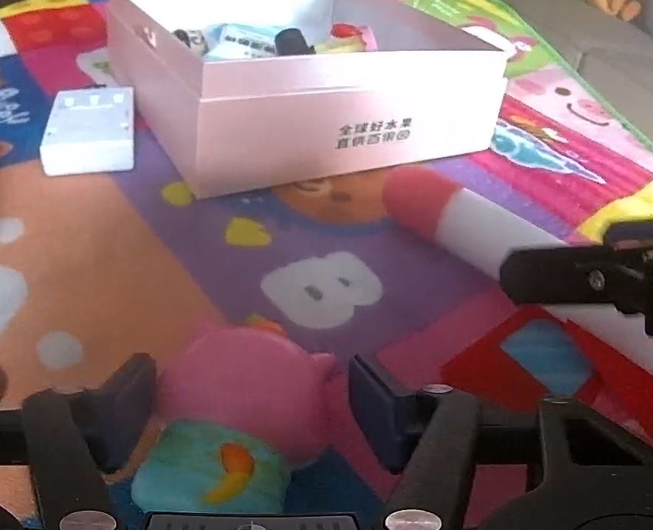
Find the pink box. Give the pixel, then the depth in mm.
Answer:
[343,113], 269 mm

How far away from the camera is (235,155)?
0.251m

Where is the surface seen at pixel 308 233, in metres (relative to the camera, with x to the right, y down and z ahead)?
(-0.008, -0.015, 0.254)

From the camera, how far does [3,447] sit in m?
0.082

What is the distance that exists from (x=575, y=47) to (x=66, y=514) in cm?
151.7

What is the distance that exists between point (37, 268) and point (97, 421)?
13.9 cm

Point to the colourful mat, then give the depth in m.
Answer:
[174, 246], 0.231 m

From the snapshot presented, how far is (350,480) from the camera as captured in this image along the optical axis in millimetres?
160

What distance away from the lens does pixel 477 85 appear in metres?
0.312

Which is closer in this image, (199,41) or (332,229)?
(332,229)

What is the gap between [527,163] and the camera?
349 mm

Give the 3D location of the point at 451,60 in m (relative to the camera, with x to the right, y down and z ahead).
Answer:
(0.072, -0.112, 0.288)

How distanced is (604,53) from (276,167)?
4.350 ft

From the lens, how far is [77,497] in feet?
0.211

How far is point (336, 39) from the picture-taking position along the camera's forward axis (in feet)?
1.193

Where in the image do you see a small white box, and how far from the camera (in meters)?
(89, 132), 0.261 meters

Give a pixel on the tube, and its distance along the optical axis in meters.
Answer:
(468, 217), 0.228 meters

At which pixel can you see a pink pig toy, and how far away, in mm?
[240, 386], 136 mm

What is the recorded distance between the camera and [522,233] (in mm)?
216

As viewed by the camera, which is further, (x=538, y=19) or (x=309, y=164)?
(x=538, y=19)

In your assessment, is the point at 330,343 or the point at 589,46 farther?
the point at 589,46

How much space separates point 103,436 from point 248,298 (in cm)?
12.4
